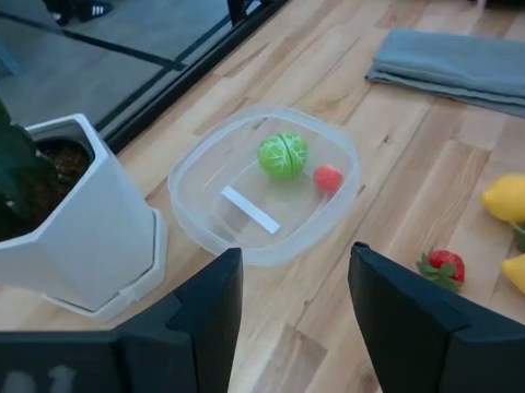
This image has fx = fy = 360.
Reading across the image the way English is read, which one comes earlier, the strawberry located at (440,265) or the pink ball?
A. the pink ball
B. the strawberry
Answer: A. the pink ball
To drag a cursor across this photo from the strawberry located at (440,265) to the pink ball, which way would you move the mouse, right or left?
A. right
B. left
Answer: B. left
Which side edge, left or right, would the white pot located at (88,260) leave the frame through if it took the shortest horizontal path out?
A. left
B. right
Answer: A. left
Which half of the photo would a careless crop have to discard to lose the white pot located at (88,260), left or right?
A. right
B. left
Answer: B. left
